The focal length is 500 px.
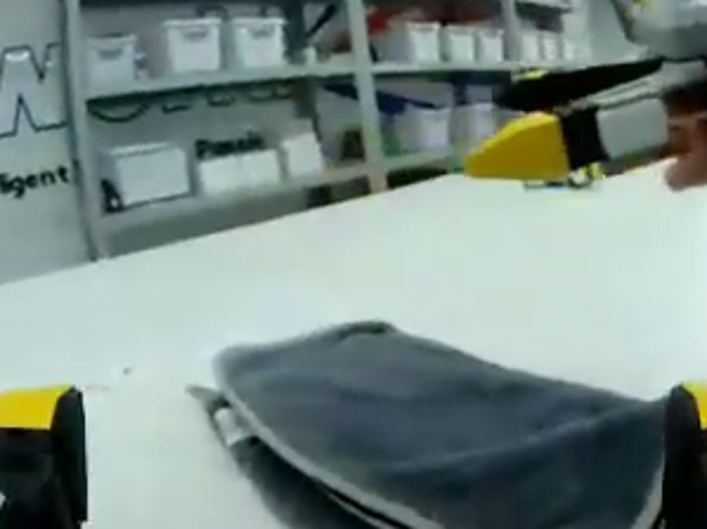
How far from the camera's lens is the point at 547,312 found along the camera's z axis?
48.1 cm

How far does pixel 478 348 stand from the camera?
17.31 inches

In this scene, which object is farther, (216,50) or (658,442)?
(216,50)

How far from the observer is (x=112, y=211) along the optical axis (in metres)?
2.23

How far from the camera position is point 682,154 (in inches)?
9.48

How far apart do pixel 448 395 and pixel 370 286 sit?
33.7 centimetres

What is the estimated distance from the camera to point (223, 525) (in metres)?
0.26

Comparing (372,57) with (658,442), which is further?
(372,57)

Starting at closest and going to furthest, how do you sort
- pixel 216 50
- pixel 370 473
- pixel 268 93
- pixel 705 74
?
pixel 705 74 → pixel 370 473 → pixel 216 50 → pixel 268 93

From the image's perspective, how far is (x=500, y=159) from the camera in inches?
8.06

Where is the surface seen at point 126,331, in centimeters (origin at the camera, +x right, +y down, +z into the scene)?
(-27.9, 9.2, 57.7)

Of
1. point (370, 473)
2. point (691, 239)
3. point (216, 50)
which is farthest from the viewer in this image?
point (216, 50)

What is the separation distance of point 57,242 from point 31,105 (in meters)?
0.73

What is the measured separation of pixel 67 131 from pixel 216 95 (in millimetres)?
921

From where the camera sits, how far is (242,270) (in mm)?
798

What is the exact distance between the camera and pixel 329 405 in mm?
321

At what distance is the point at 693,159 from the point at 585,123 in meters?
0.10

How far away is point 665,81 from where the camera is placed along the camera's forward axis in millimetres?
188

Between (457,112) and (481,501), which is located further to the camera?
(457,112)

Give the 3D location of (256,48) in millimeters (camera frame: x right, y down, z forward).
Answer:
(-471, -1013, 2197)

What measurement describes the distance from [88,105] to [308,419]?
8.531 ft

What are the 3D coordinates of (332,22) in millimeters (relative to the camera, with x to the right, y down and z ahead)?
(-154, -1632, 3123)

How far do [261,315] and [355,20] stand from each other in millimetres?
2338
